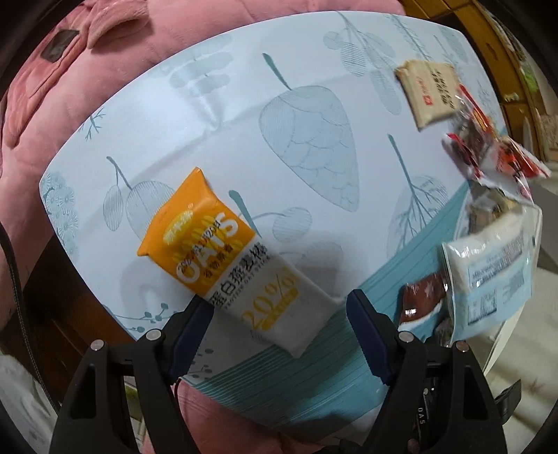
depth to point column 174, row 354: 6.7 cm
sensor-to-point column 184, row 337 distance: 7.8 cm
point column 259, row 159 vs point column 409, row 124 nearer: point column 259, row 159
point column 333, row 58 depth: 11.5 cm
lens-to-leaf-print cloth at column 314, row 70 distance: 11.4 cm
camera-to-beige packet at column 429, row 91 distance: 12.4 cm
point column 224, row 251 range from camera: 10.4 cm
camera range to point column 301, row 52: 10.9 cm
